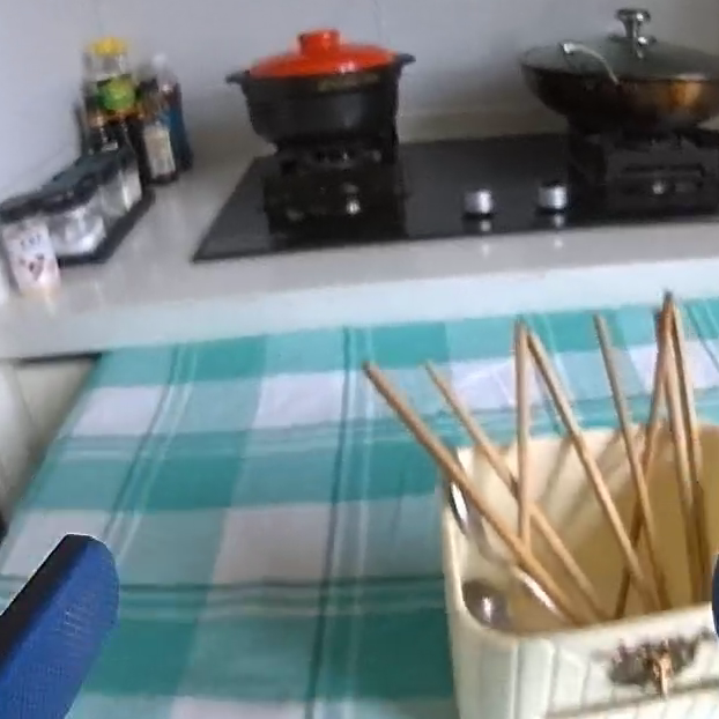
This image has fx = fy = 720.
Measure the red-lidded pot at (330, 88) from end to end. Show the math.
Real size ≈ 20.0 cm
Endpoints: (242, 89), (397, 83)
Size in the image = sqrt((397 - 242)^2 + (89 - 83)^2) = 155 px
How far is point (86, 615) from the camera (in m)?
0.10
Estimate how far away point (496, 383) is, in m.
0.63
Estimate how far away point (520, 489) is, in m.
0.35
